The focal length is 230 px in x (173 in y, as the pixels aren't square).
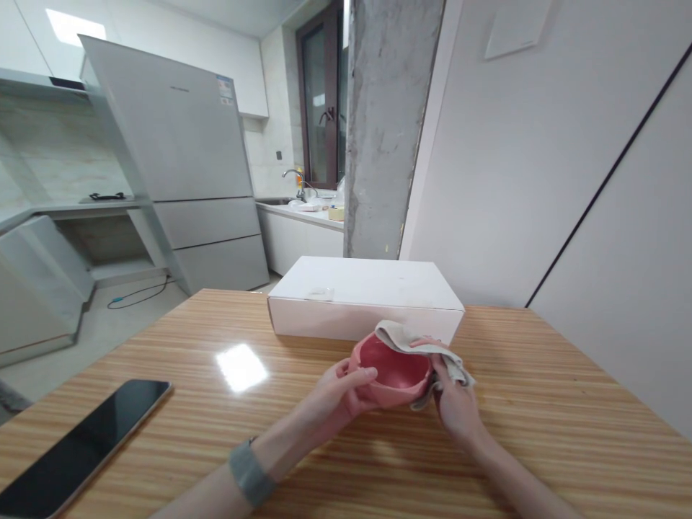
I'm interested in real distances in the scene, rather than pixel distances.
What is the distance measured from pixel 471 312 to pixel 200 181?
151.7cm

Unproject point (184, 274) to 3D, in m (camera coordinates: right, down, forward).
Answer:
(-1.060, 0.133, 1.486)

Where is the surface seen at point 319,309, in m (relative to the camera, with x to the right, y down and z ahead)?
(-0.048, 0.117, 0.402)

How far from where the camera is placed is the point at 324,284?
0.454m

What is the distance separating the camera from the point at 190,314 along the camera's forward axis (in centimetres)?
53.0

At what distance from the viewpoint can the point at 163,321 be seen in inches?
20.04

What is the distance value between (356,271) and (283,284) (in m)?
0.162

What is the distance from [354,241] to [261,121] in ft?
7.128

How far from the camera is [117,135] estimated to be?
1019mm

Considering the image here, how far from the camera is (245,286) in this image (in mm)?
1675

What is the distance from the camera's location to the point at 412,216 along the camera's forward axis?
722 mm

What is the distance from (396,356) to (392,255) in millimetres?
489

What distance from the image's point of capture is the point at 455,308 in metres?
0.393

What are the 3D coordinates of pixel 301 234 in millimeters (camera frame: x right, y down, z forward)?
(-275, -203, 1396)

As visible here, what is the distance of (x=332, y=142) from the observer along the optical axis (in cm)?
181.4

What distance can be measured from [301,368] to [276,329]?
4.40 inches

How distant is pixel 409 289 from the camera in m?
0.443

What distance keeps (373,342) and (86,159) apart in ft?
8.351
